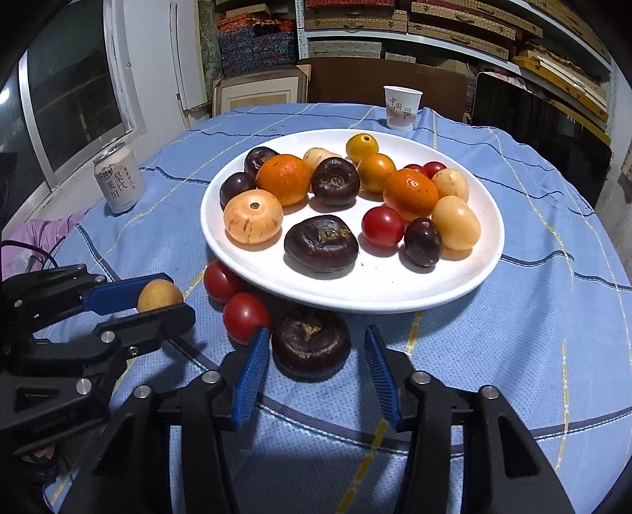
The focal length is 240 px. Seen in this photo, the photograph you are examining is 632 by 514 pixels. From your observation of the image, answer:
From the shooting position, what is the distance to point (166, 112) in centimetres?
98.7

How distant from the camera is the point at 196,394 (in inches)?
2.60

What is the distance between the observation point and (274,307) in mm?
148

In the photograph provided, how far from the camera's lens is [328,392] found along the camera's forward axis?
0.391 feet

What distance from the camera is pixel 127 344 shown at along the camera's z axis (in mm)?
76

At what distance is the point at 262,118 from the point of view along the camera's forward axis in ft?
1.56

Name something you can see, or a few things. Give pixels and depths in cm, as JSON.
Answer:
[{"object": "plate", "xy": [395, 293], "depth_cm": 14.4}, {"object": "chestnut", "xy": [311, 343], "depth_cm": 11.7}]

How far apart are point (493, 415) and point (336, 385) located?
0.278 ft

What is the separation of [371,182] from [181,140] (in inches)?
16.90

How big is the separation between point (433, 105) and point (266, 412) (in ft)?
4.45

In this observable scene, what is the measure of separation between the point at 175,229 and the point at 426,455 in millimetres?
259

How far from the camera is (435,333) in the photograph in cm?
13.6

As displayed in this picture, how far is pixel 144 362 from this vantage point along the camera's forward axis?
126 millimetres

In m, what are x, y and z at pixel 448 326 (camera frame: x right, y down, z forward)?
(0.085, 0.037, 0.139)

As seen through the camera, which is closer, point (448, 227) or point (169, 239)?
point (448, 227)

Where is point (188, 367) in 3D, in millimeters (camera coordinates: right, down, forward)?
(-80, 61, 127)

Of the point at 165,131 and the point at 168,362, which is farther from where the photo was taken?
the point at 165,131

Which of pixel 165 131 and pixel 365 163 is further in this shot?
pixel 165 131
